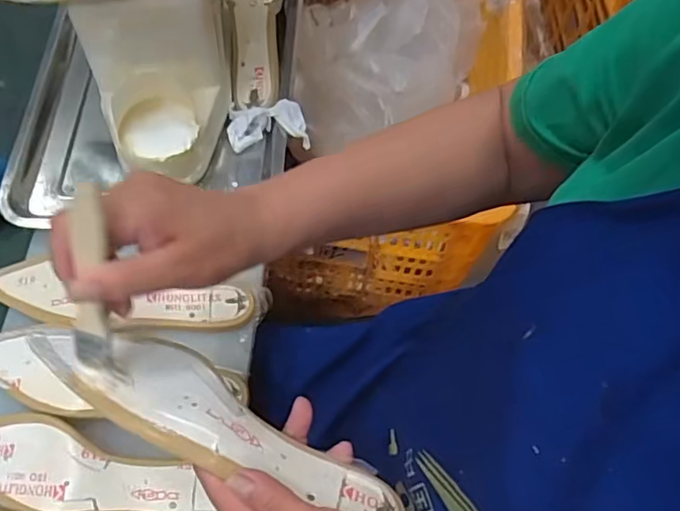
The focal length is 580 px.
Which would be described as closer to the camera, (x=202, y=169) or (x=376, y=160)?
(x=376, y=160)

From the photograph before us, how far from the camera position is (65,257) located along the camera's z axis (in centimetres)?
28.7

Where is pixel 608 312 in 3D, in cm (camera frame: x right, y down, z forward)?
(11.2, 2.5, 26.1)

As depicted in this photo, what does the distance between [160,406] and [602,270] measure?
0.241 meters

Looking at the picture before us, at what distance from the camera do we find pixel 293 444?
0.357 metres

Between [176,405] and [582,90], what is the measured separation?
29.3 centimetres

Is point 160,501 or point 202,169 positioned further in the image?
point 202,169

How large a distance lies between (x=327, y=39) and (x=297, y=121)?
1.977 feet

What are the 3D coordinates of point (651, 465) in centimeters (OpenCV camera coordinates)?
(11.1, 7.7, 21.9)

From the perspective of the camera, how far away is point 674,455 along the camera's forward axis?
21.4 cm

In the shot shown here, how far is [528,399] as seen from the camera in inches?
10.85

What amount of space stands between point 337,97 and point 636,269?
827 millimetres

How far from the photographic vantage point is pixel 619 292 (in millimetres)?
260

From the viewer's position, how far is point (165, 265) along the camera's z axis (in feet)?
0.994

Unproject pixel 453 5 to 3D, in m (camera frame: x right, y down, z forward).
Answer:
(0.190, -0.433, 1.090)

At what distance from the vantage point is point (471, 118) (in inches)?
16.44

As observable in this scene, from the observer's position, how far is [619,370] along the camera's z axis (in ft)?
0.810

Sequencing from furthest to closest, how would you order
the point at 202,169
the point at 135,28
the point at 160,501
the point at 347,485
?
the point at 202,169
the point at 135,28
the point at 160,501
the point at 347,485

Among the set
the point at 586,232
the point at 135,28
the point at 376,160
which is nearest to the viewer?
the point at 586,232

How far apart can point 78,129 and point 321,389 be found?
39.8 centimetres

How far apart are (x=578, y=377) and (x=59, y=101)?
0.610m

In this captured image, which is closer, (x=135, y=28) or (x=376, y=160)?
(x=376, y=160)

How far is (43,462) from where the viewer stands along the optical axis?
0.442m
